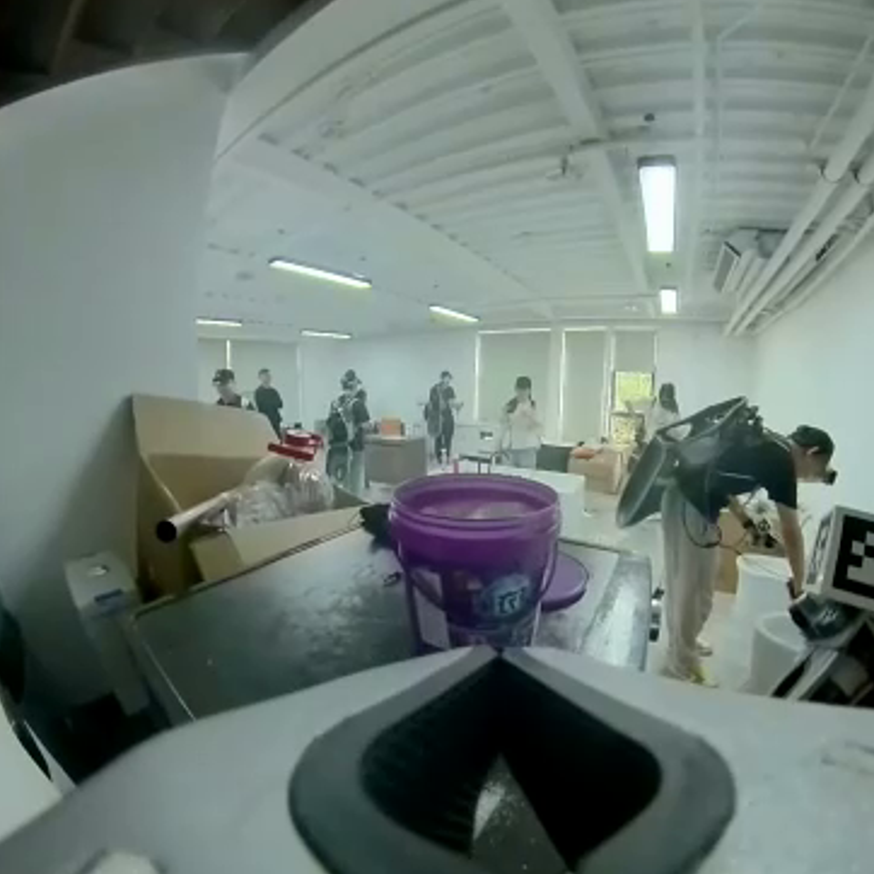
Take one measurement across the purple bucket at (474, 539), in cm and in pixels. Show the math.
Physical span ≈ 13.5 cm
Opposite edges: (401, 562), (554, 562)
Span in pixels = 554 − 401 = 153 px
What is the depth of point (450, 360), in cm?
425.5
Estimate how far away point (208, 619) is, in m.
0.35
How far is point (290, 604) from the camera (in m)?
0.41
